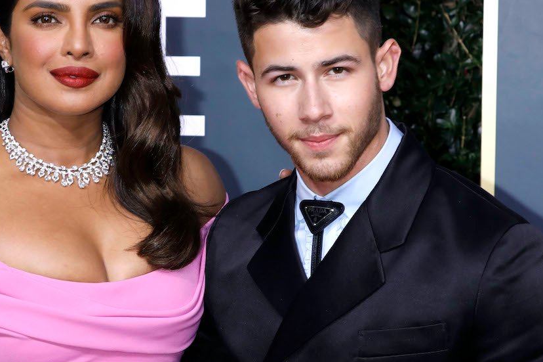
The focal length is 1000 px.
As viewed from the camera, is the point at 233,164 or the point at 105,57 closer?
the point at 105,57

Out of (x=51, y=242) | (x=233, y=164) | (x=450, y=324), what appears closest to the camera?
(x=450, y=324)

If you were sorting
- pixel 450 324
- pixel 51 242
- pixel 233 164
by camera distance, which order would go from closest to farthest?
pixel 450 324
pixel 51 242
pixel 233 164

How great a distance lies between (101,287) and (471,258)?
840 millimetres

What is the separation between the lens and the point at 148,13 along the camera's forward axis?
2.38 metres

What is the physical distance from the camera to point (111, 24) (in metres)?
2.35

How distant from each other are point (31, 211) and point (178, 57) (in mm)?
1018

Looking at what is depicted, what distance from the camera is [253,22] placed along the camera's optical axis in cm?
200

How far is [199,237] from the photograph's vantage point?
7.88 feet

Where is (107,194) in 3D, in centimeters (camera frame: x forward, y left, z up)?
(241, 40, -3)

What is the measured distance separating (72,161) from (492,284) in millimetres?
1105

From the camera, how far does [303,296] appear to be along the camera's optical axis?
6.32 ft

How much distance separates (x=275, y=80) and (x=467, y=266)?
0.52 metres

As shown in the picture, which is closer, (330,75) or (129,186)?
(330,75)

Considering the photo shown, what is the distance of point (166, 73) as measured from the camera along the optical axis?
101 inches

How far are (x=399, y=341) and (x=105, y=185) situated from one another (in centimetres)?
92

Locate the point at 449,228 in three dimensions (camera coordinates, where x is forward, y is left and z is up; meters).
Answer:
(1.87, -0.33, -0.09)

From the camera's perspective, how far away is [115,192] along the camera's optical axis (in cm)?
241

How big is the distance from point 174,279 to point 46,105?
49 centimetres

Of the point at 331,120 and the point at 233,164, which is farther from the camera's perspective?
the point at 233,164

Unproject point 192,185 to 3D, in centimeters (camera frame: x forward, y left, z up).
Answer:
(261, 21, -1)

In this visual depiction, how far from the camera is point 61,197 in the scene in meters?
2.34

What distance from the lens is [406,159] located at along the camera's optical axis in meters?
1.98
